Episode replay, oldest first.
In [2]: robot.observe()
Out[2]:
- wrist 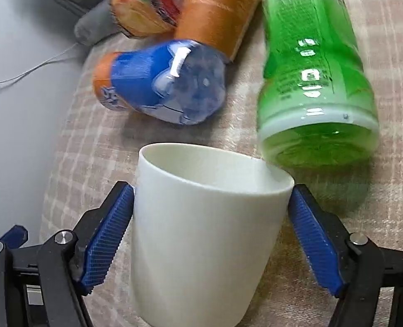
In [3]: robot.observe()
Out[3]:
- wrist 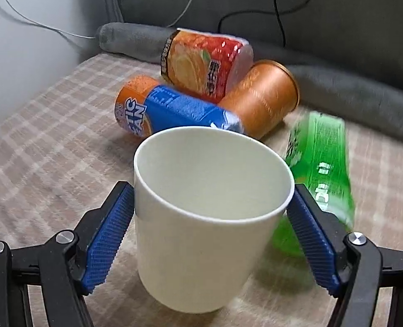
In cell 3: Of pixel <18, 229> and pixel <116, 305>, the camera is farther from pixel <18, 229>.
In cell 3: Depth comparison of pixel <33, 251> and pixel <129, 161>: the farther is pixel <129, 161>.
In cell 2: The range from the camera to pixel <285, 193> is 0.102 metres.
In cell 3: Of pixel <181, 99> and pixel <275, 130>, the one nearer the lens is pixel <181, 99>.
